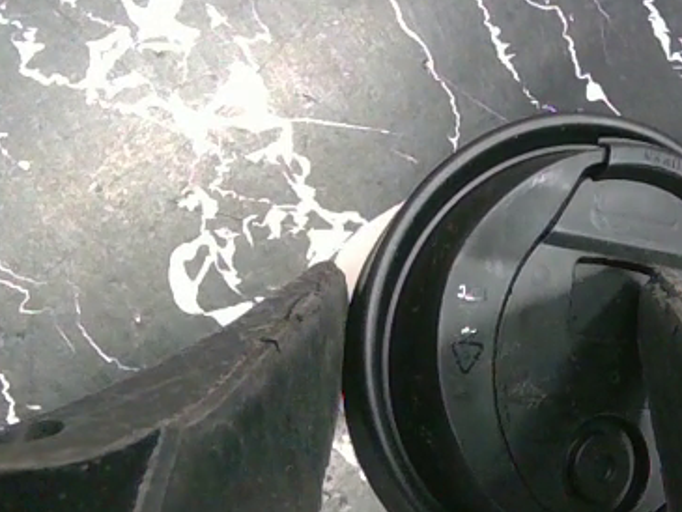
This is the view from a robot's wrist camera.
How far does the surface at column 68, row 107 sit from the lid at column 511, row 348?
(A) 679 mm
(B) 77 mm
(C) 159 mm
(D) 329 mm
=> (C) 159 mm
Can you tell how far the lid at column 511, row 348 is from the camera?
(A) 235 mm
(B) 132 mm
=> (B) 132 mm
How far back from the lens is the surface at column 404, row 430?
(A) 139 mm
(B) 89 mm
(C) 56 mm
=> (A) 139 mm
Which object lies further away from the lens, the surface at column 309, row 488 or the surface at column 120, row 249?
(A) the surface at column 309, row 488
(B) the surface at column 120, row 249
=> (B) the surface at column 120, row 249
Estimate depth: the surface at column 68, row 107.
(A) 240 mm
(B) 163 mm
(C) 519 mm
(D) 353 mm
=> (A) 240 mm
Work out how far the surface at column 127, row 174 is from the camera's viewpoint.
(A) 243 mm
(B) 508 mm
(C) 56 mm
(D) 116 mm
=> (A) 243 mm
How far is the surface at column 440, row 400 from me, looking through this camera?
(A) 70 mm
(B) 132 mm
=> (B) 132 mm
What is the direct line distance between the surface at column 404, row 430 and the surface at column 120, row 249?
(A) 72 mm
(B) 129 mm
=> (B) 129 mm
